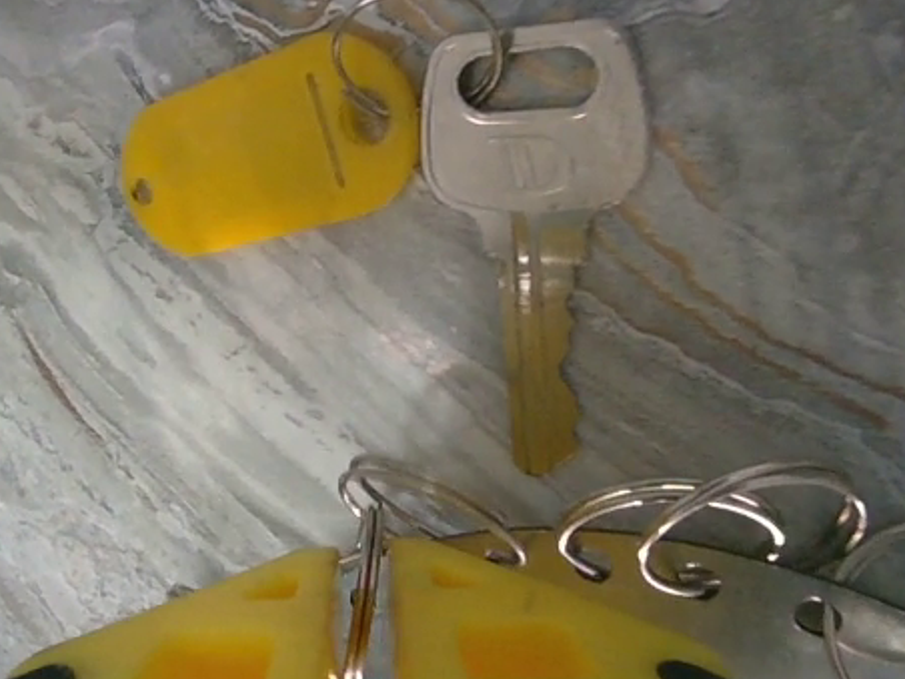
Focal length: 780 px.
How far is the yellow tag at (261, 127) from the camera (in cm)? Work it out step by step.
Physical size ≈ 2.2 cm
Edge pixels: (236, 69), (306, 227)
Apparent size = √((306 - 236)² + (227 - 69)²) = 173 px
Distance from the camera = focal length × physical size / apparent size = 780 × 2.2 / 173 = 9.9 cm
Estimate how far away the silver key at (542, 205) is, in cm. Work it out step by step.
Physical size ≈ 4.9 cm
Edge pixels: (521, 29), (572, 451)
Apparent size = √((572 - 521)² + (451 - 29)²) = 425 px
Distance from the camera = focal length × physical size / apparent size = 780 × 4.9 / 425 = 9.0 cm
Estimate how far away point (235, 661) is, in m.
0.072
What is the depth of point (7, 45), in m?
0.121
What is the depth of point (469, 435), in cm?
10.0
